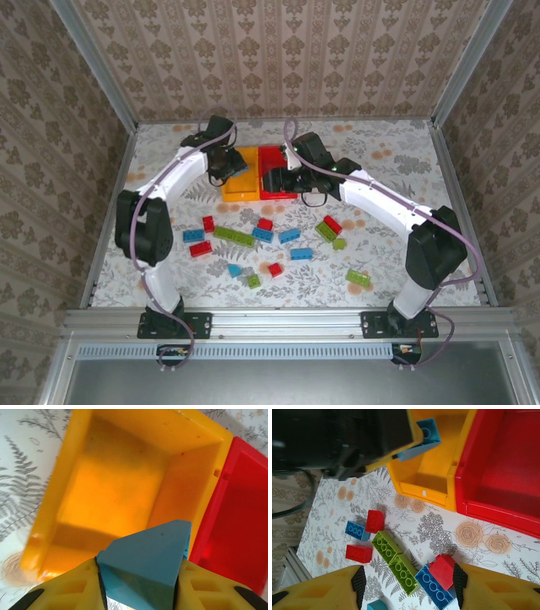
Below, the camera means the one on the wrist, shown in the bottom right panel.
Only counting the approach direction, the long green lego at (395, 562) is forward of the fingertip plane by 0.163 meters.
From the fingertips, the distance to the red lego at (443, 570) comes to 0.160 meters.
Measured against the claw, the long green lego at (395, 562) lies left.
